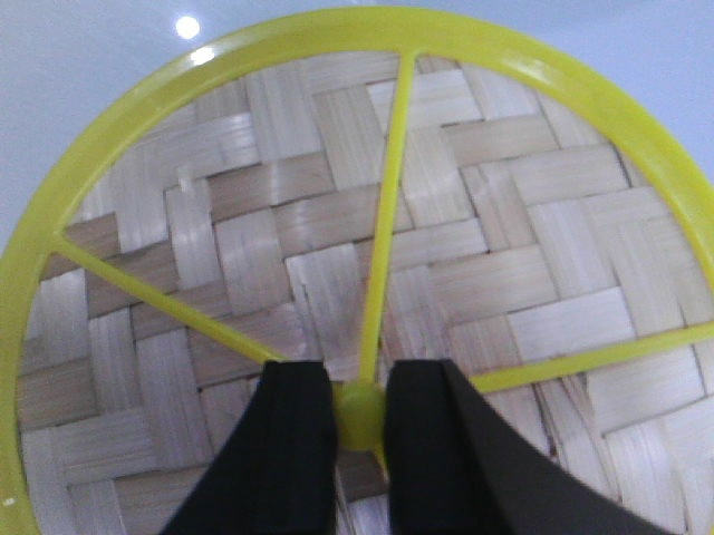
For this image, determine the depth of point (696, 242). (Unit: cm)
around 15.2 centimetres

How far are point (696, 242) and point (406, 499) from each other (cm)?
around 11.8 centimetres

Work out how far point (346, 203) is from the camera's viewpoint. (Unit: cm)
around 14.9 centimetres

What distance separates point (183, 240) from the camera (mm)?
around 148 millimetres

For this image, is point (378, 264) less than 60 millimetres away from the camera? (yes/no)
no

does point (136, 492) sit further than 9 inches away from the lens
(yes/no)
no

